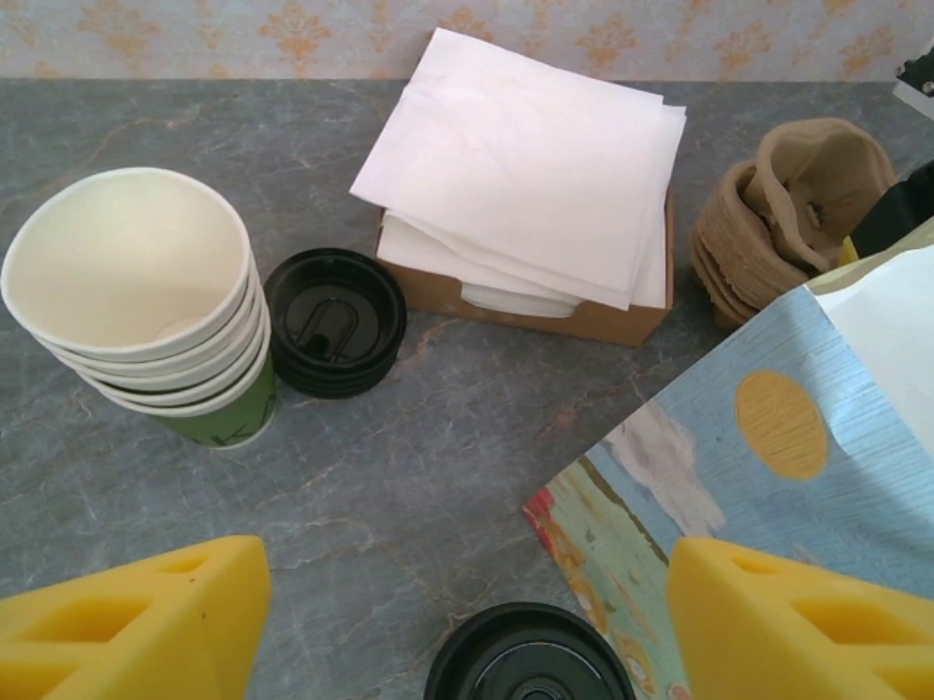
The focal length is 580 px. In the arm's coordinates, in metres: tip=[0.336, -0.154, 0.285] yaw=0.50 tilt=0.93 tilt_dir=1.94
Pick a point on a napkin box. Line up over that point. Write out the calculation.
Napkin box: at (432, 292)
Going straight down, the gripper lands at: (390, 620)
Error right in the image: about 0.017 m
Error up in the image: about 0.206 m
Image right, in the arm's axes = (cos(yaw), sin(yaw)) = (cos(0.50), sin(0.50)) = (0.878, 0.479)
Image up, in the arm's axes = (-sin(yaw), cos(yaw)) = (-0.479, 0.878)
Move = error right * image right + error up * image up = 0.017 * (0.878, 0.479) + 0.206 * (-0.479, 0.878) = (-0.084, 0.189) m
Target = tip + move = (0.336, -0.154) + (-0.084, 0.189) = (0.252, 0.035) m
Distance to move = sqrt((-0.084)^2 + 0.189^2) = 0.207 m
Lined up to begin with (within 0.02 m)? 0.207 >= 0.02, so no
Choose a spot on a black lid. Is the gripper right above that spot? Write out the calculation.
Black lid: at (520, 649)
Going straight down, the gripper lands at: (390, 620)
Error right in the image: about 0.046 m
Error up in the image: about -0.015 m
Image right, in the arm's axes = (cos(yaw), sin(yaw)) = (cos(0.50), sin(0.50)) = (0.878, 0.479)
Image up, in the arm's axes = (-sin(yaw), cos(yaw)) = (-0.479, 0.878)
Move = error right * image right + error up * image up = 0.046 * (0.878, 0.479) + (-0.015) * (-0.479, 0.878) = (0.048, 0.009) m
Target = tip + move = (0.336, -0.154) + (0.048, 0.009) = (0.384, -0.145) m
Distance to move = sqrt(0.048^2 + 0.009^2) = 0.049 m
Lined up (within 0.02 m)? 0.049 >= 0.02, so no
